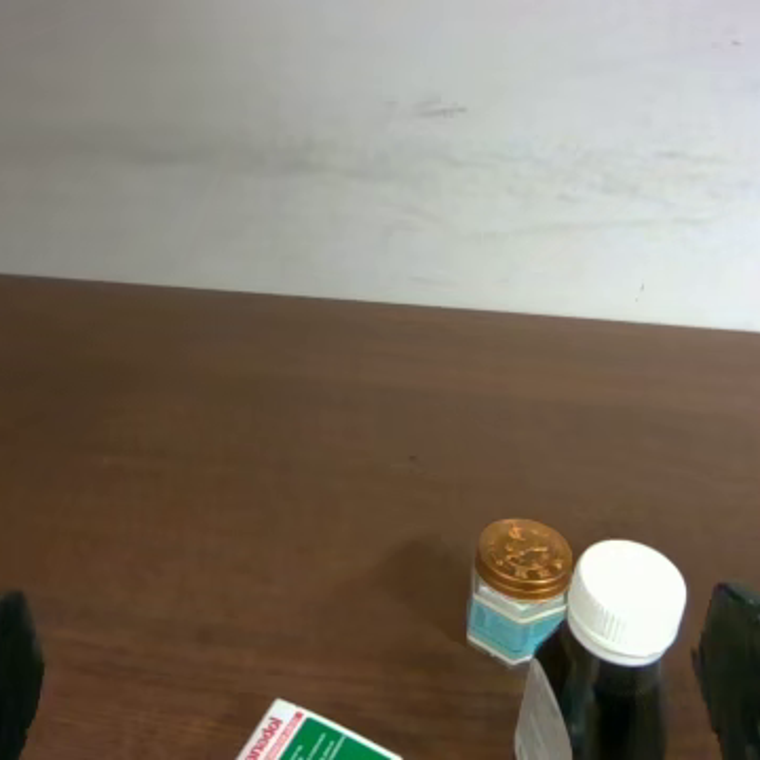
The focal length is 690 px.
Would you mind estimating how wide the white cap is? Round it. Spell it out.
One inch.
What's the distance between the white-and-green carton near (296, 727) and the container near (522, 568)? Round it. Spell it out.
Four inches.
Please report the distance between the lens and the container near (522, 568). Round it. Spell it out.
Eleven inches.
